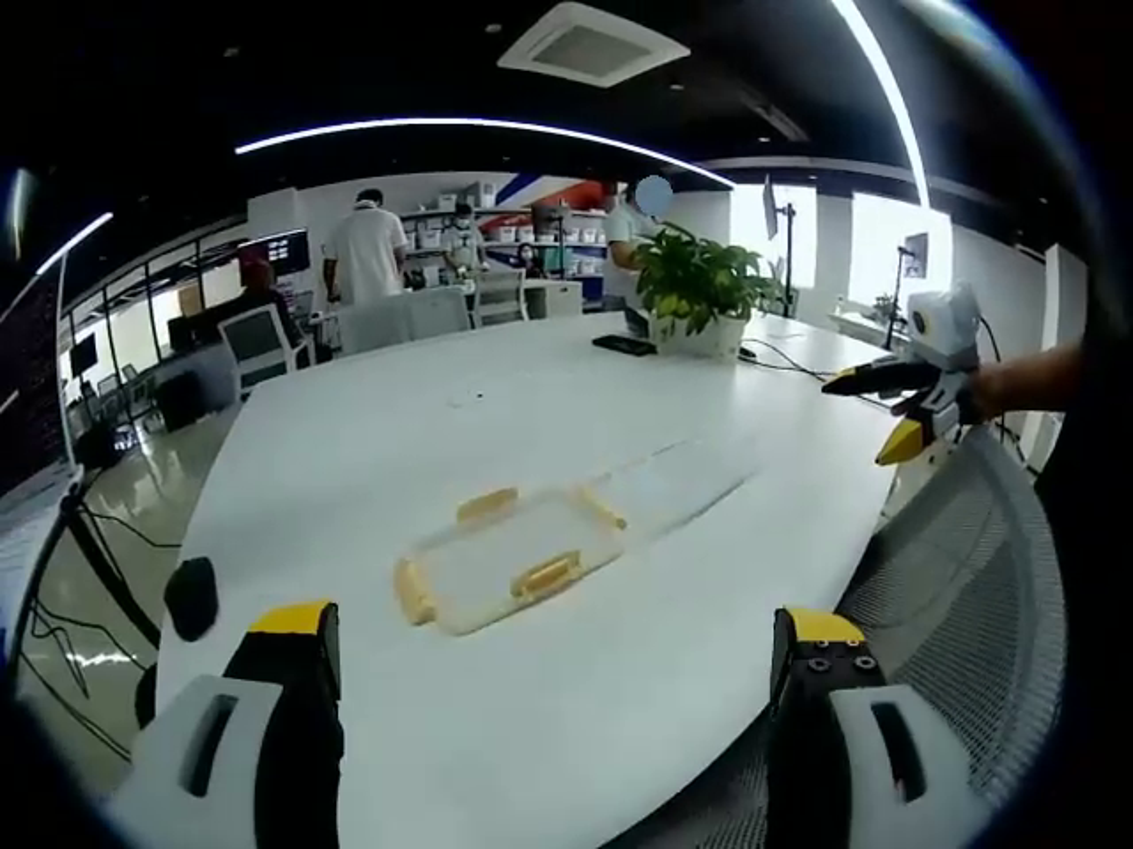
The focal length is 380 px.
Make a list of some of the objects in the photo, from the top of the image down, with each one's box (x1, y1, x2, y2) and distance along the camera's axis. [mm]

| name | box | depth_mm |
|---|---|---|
| green potted plant | [636, 223, 781, 361] | 788 |
| computer monitor | [239, 230, 310, 278] | 2341 |
| white office chair | [473, 269, 528, 327] | 3204 |
| white office chair | [398, 287, 471, 340] | 1171 |
| white office chair | [333, 294, 411, 356] | 1068 |
| white office chair | [218, 304, 303, 400] | 1679 |
| black smartphone | [593, 334, 657, 357] | 922 |

